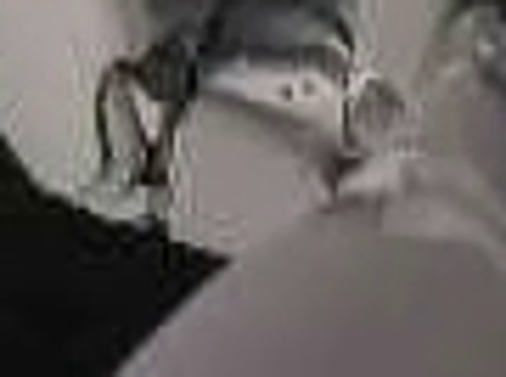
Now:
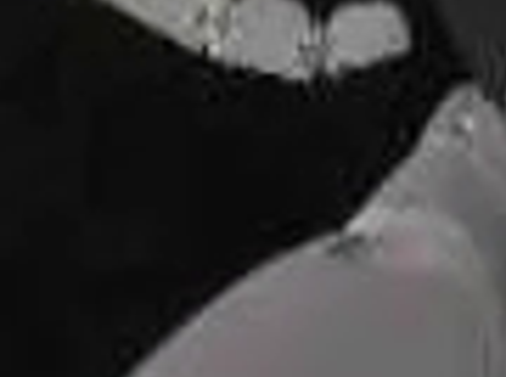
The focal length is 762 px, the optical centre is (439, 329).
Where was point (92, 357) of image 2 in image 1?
[107, 319]
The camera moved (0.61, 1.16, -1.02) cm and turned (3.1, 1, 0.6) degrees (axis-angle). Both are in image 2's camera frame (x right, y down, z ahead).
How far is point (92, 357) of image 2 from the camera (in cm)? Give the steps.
In image 1: (107, 319)
Lens distortion: too large to triangulate
Depth ≈ 77.2 cm
